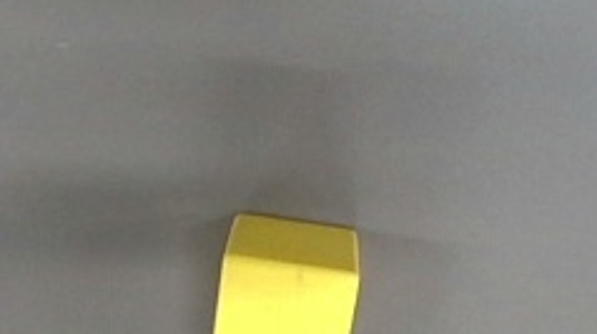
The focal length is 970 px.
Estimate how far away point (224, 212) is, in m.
0.40
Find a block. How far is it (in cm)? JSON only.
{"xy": [289, 307], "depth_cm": 35.8}
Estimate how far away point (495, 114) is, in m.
0.38
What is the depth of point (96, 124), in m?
0.40
